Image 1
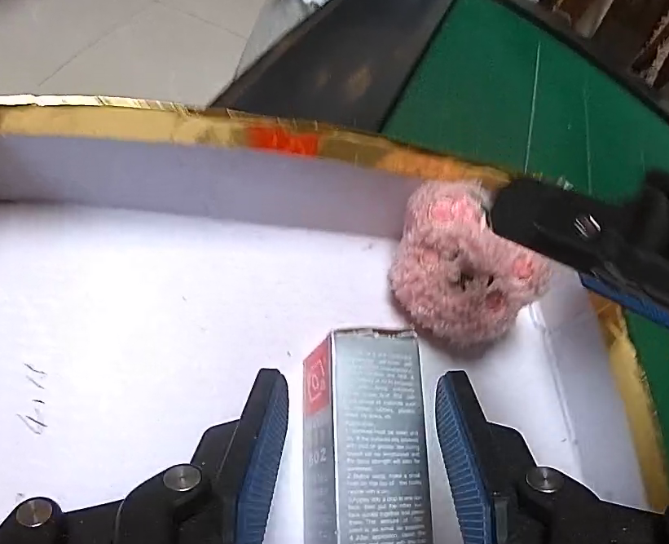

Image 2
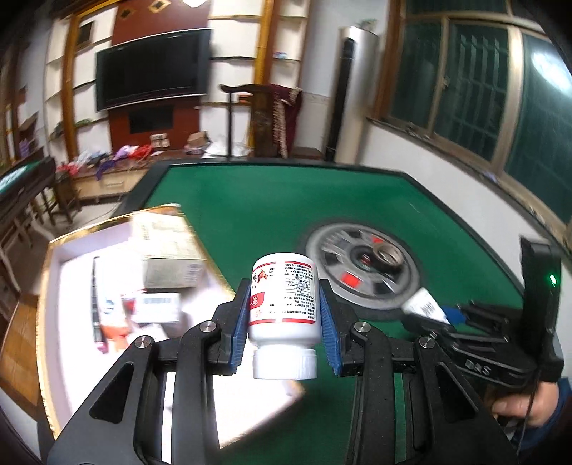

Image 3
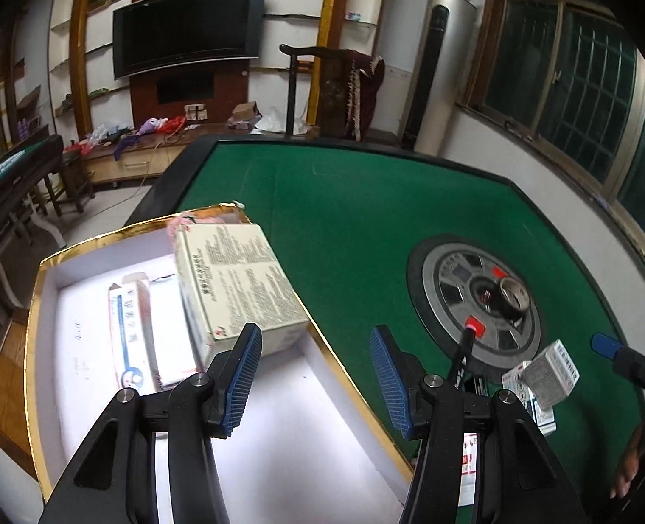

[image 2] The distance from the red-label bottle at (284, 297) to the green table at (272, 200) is 38 centimeters.
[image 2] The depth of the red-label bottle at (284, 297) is 10 centimeters.
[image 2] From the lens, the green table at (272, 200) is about 46 centimeters away.
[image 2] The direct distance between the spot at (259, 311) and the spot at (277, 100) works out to 124 centimeters.
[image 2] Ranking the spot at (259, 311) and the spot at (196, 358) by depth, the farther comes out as the spot at (259, 311).
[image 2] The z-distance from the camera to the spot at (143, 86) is 142 centimeters.
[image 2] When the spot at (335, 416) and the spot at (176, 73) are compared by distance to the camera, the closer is the spot at (335, 416).
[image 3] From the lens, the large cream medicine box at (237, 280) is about 17 centimeters away.
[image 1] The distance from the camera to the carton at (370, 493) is 11 centimeters.
